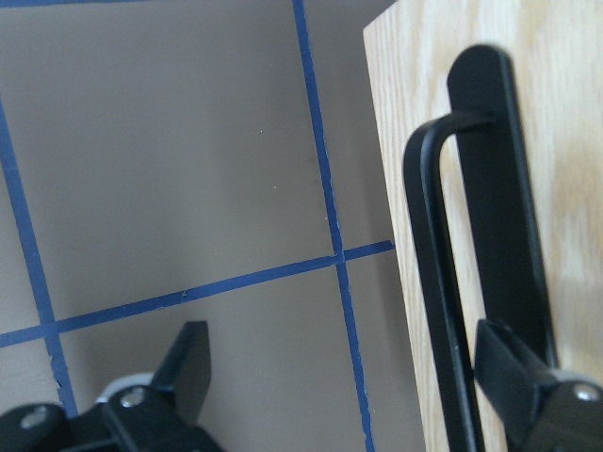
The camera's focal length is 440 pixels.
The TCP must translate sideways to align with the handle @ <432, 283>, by 3.0 centimetres right.
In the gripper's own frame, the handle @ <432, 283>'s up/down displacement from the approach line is 2.0 centimetres up.
